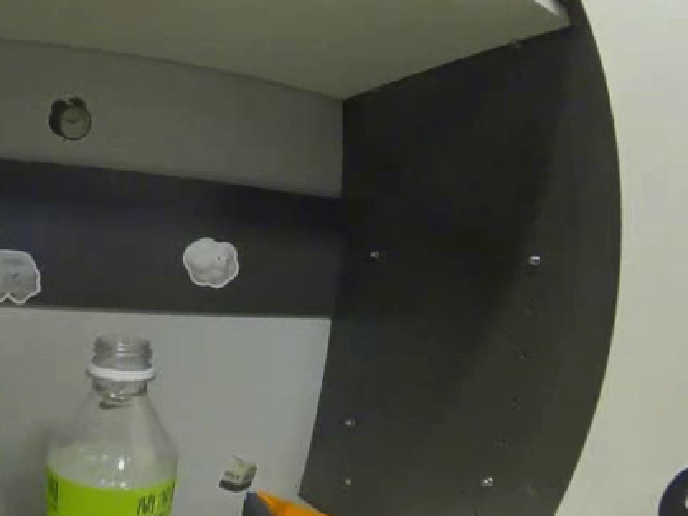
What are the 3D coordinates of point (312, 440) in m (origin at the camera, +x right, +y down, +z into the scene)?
(-0.019, 0.194, 0.478)

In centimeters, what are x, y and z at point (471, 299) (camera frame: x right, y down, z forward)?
(9.0, 3.0, 35.9)

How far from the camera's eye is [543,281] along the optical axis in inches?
12.23

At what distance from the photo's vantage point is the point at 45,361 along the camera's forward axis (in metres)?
0.32

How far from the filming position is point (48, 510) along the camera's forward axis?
18.1cm

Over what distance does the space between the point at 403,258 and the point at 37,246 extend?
27.7 centimetres

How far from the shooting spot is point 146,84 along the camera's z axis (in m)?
0.38

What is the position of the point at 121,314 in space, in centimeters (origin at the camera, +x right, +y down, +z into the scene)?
(-16.1, 4.8, 35.9)

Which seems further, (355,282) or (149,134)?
(355,282)

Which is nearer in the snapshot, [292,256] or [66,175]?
[66,175]

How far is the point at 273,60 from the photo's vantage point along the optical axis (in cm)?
39.9

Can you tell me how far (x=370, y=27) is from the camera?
0.34m

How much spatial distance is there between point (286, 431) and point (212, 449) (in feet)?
0.25

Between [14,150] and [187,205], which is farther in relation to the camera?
[187,205]

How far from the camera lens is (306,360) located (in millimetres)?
469

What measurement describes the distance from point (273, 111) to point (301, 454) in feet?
1.17

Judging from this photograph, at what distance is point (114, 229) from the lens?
0.36 m

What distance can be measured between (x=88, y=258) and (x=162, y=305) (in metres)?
0.07

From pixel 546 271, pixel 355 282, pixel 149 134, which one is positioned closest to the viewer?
pixel 546 271

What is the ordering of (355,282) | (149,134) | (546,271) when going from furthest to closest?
(355,282)
(149,134)
(546,271)

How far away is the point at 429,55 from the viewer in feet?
1.25

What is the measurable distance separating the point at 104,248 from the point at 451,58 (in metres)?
0.31

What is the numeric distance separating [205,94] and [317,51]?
105 mm
